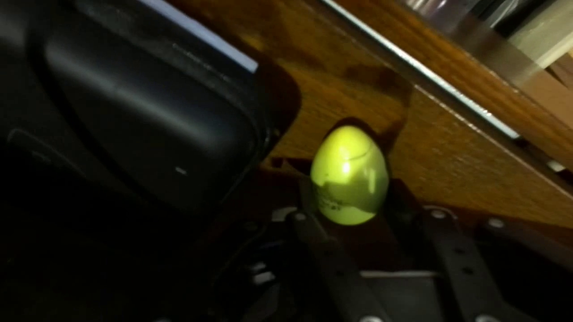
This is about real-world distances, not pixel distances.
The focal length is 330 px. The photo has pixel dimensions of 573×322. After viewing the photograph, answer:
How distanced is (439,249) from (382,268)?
0.488 ft

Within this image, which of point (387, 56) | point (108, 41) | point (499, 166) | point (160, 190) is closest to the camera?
point (108, 41)

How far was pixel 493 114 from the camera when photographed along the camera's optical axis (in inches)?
6.25

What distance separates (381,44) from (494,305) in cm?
11.1

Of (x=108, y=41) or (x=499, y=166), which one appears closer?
(x=108, y=41)

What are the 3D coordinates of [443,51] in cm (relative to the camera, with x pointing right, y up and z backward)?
(6.8, 4.9, -14.3)

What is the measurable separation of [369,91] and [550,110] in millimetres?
88

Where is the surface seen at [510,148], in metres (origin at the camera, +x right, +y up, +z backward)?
(0.108, 0.007, -0.160)

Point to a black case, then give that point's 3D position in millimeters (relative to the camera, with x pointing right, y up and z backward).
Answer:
(148, 108), at (-41, 16, -96)

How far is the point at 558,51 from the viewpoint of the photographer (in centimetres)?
26.2

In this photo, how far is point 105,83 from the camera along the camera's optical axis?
0.304 feet

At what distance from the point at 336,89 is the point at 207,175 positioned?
3.00 inches

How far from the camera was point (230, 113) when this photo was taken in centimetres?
10.3

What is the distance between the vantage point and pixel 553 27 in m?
0.266

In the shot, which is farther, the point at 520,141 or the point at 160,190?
the point at 520,141

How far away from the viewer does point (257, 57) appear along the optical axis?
0.149 metres

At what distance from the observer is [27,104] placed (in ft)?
0.328

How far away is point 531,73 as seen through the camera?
0.668ft
